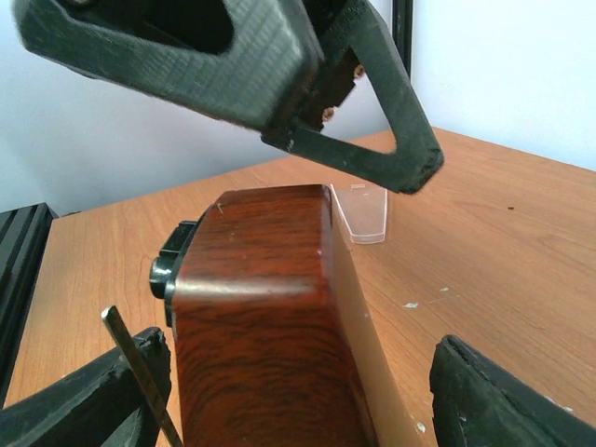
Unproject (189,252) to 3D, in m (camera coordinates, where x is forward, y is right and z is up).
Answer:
(0.062, -0.018, -0.005)

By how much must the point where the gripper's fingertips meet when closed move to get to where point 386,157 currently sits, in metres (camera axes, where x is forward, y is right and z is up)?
(0.017, 0.026, 0.052)

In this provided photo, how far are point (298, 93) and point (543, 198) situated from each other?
1.608 ft

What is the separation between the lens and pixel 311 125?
15.0cm

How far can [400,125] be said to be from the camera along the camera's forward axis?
0.110 meters

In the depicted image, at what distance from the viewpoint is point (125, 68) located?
77 millimetres

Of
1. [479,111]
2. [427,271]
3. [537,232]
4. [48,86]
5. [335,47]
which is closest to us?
[335,47]

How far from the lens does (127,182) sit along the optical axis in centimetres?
64.6

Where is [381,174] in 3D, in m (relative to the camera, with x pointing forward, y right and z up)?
(0.113, 0.026, 0.015)

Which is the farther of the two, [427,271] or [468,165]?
[468,165]

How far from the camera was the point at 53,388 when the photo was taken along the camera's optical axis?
0.210 feet

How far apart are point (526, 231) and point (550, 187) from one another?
0.123m

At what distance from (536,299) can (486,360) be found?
0.921ft

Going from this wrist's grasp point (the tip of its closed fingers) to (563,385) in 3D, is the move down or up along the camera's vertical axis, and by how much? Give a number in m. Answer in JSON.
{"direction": "down", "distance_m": 0.075}

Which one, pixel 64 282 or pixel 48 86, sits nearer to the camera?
pixel 64 282

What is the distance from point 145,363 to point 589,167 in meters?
0.625

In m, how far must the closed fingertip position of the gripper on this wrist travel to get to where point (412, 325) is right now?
0.227

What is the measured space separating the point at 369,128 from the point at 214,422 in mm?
818

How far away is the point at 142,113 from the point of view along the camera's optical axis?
61.1 cm

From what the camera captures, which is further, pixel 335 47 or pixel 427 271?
pixel 427 271

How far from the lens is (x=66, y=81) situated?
548mm

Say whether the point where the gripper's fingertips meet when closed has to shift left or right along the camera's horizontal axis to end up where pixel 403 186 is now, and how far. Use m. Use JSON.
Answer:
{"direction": "right", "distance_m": 0.030}

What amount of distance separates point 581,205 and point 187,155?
1.970 ft

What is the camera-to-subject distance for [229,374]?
5.7 centimetres

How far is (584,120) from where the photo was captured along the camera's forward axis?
49.5cm

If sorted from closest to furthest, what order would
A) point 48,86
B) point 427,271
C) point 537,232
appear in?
1. point 427,271
2. point 537,232
3. point 48,86

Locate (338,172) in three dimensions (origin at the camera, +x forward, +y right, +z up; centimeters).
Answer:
(58.5, 6.6, 7.8)
